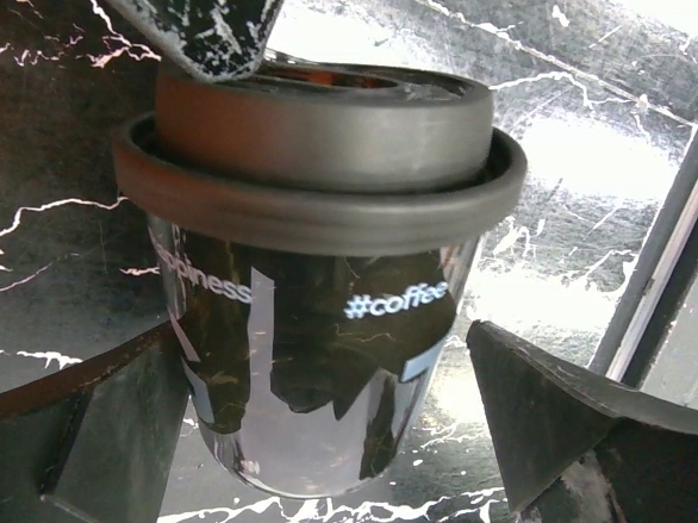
Input: Depth to the spot at pixel (463, 64), please. Give it in cm.
Output: About 16.1 centimeters.
Input: Now find how far the spot at pixel (623, 200) is from the black lid at (319, 159). Give it in cm.
Output: I'd say 18.3 centimeters.
Input: From the camera's point of view, which is nearer: the takeout coffee at (319, 338) or the spot at pixel (499, 419)?
Output: Looks like the takeout coffee at (319, 338).
Input: Is the distance from the camera to the spot at pixel (523, 119) greater than the distance to the spot at pixel (214, 250)? Reply YES or NO.
Output: YES
Input: Say the depth of the black lid at (319, 159). Give it in cm.
Output: That's 7.2 centimeters.
Input: hey which is further back, the spot at pixel (623, 200) or the spot at pixel (316, 216)
Output: The spot at pixel (623, 200), I'd say.
Input: Give the depth of the spot at pixel (182, 253) relative to the camera. Give it in cm.
Output: It's roughly 8.5 centimeters from the lens.
